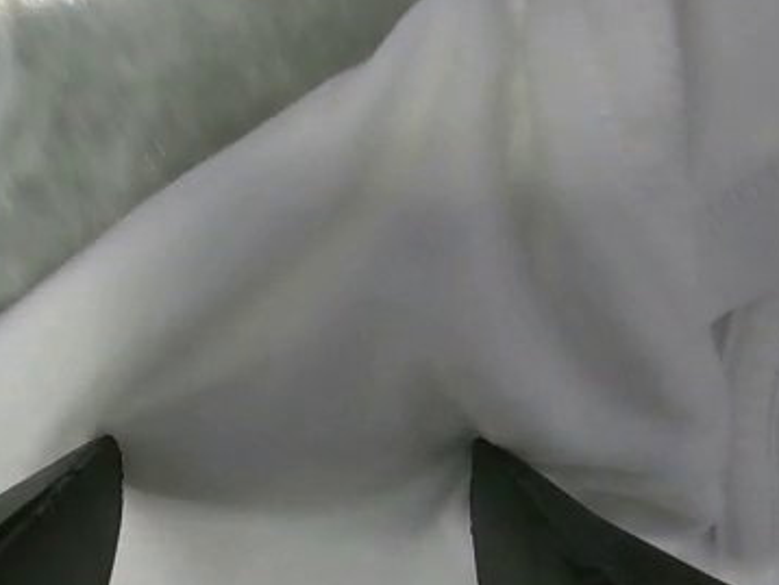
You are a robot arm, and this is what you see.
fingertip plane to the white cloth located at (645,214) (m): 0.016
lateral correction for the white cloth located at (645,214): right
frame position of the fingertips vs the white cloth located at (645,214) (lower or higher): lower
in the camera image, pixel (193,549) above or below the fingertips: below
